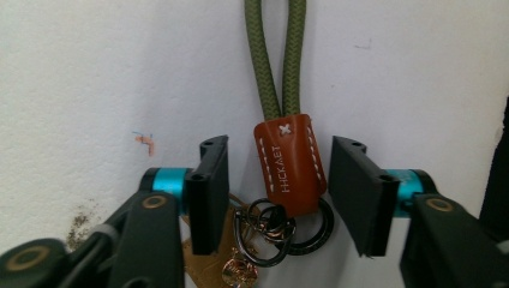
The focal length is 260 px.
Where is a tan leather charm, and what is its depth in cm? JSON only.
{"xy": [294, 177], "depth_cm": 9.6}
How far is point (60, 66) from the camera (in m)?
0.118
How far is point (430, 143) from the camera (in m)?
0.108
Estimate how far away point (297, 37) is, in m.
0.104
